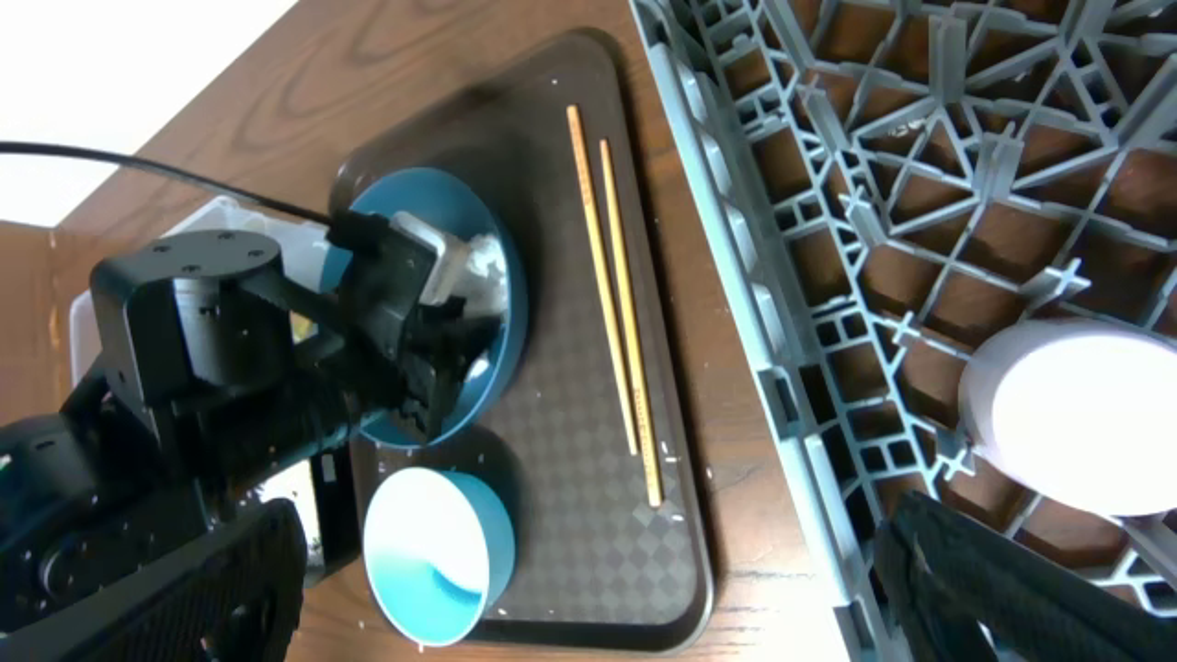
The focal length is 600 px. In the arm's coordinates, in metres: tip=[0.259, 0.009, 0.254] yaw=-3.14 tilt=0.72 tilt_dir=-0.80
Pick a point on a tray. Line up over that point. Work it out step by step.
Tray: at (611, 589)
Where the gripper would land: (810, 438)
Offset right in the picture ~ -0.140 m
Offset up in the picture ~ -0.113 m
Picture right, in the arm's axes = (cos(yaw), sin(yaw)) = (cos(-3.14), sin(-3.14)) = (-1.000, -0.002)
Picture up, in the arm's axes = (-sin(yaw), cos(yaw)) = (0.002, -1.000)
Move = offset right * picture right + offset up * picture up = -0.140 * (-1.000, -0.002) + (-0.113) * (0.002, -1.000) = (0.140, 0.113) m
New position = tip + move = (0.259, 0.009) + (0.140, 0.113) = (0.399, 0.122) m
Length of the move = sqrt(0.140**2 + 0.113**2) = 0.180 m
Lined up before the move (within 0.02 m)? 0.180 >= 0.02, so no
